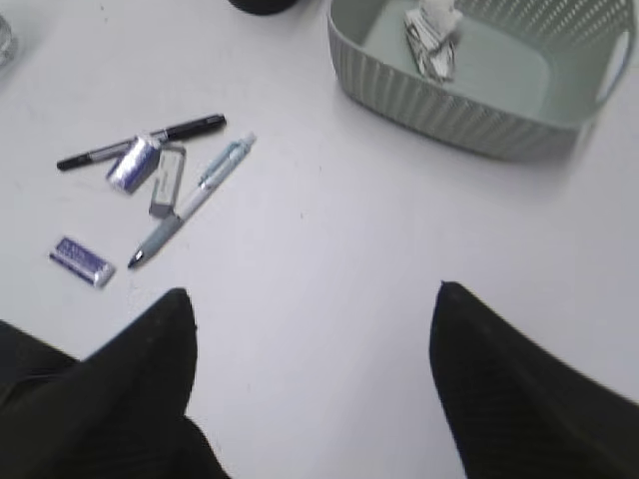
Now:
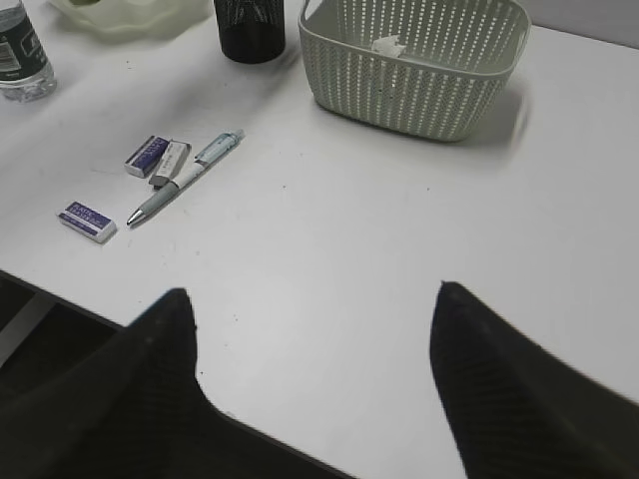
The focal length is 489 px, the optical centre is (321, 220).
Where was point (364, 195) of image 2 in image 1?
[393, 233]
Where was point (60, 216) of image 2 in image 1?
[50, 256]
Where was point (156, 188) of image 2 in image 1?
[155, 217]
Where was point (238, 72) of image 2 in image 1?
[243, 24]
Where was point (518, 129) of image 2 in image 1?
[585, 137]
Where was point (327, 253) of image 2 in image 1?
[348, 314]
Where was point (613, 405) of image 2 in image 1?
on the gripper
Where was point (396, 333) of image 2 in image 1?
[414, 417]
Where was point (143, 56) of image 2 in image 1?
out of view
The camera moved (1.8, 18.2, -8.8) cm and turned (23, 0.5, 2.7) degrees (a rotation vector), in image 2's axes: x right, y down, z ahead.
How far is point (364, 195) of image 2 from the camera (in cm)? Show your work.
Match in image 1: (393, 233)
Lens distortion: small
With the camera's turn undone = (393, 233) rotated by (-23, -0.5, -2.7) degrees = (401, 439)
Shift in y = 439 − 195 = 244 px
Pixels from centre = 439 − 220 = 219 px
Depth = (focal length × move down − pixels from centre × move ahead) / shift = (489 × 18.2 − 219 × (-8.8)) / 244 = (8899.8 − (-1927.2)) / 244 = 10827 / 244 = 44.4 cm
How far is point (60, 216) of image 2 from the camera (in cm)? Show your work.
Match in image 1: (50, 256)
Lens distortion: small
With the camera's turn undone = (50, 256) rotated by (-23, -0.5, -2.7) degrees = (16, 488)
Shift in y = 488 − 216 = 272 px
Pixels from centre = 488 − 220 = 268 px
Depth = (focal length × move down − pixels from centre × move ahead) / shift = (489 × 18.2 − 268 × (-8.8)) / 272 = (8899.8 − (-2358.4)) / 272 = 11258.2 / 272 = 41.4 cm
